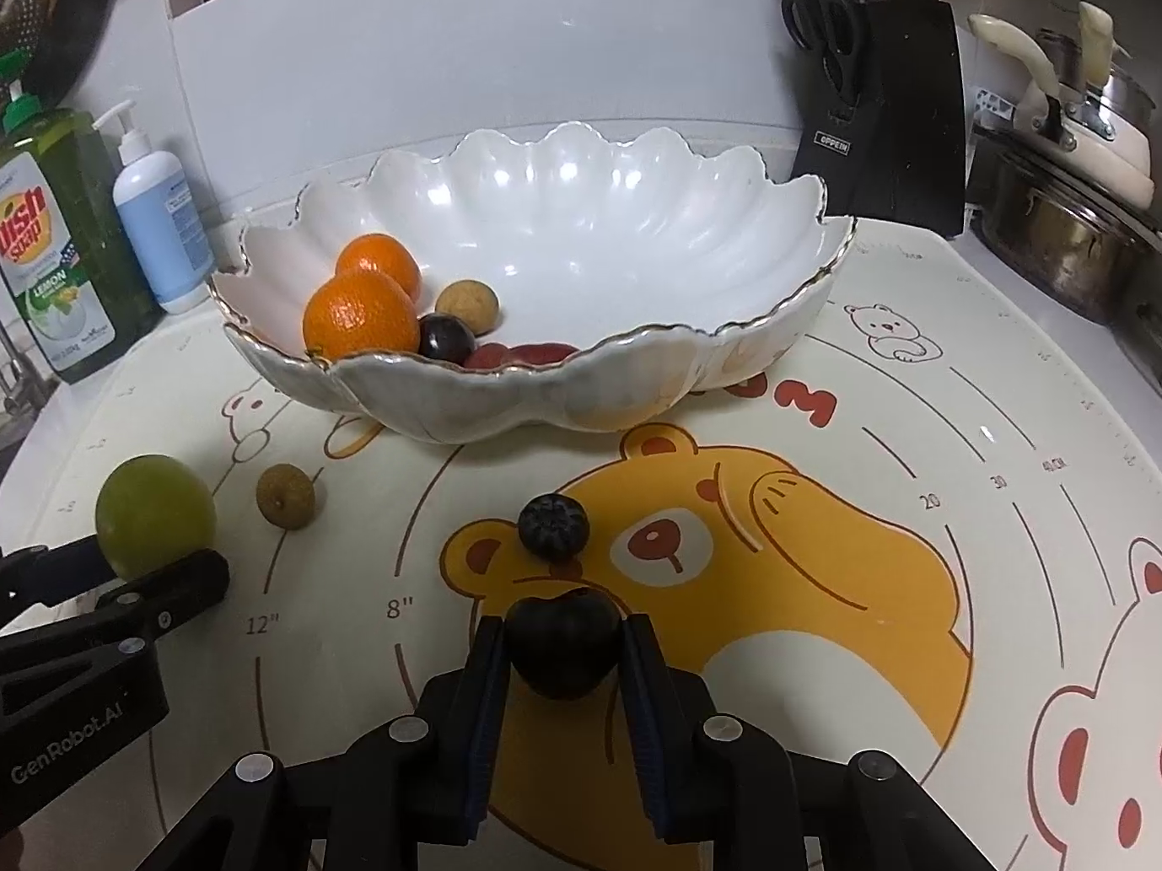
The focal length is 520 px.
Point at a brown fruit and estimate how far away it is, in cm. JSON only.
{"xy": [465, 303], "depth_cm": 21.0}
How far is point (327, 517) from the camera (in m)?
0.175
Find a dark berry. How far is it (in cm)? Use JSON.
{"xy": [553, 527], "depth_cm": 15.1}
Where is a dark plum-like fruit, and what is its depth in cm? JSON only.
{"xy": [565, 643], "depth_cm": 10.8}
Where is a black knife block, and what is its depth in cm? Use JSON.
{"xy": [888, 125], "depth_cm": 25.9}
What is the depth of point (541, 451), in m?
0.189
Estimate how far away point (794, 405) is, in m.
0.200
